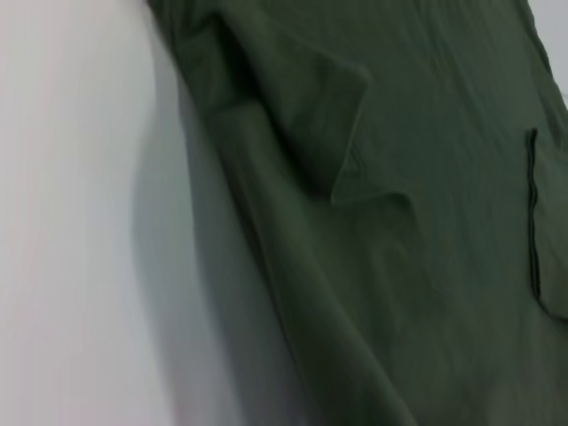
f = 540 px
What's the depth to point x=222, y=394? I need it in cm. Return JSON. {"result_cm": 19.4}
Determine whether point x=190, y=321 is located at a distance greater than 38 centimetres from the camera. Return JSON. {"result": false}
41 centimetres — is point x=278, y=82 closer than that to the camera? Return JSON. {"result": true}
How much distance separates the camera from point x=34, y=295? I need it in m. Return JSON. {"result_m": 0.161}
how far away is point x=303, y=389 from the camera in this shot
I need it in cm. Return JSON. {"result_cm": 22.2}
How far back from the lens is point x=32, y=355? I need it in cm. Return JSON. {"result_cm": 15.6}
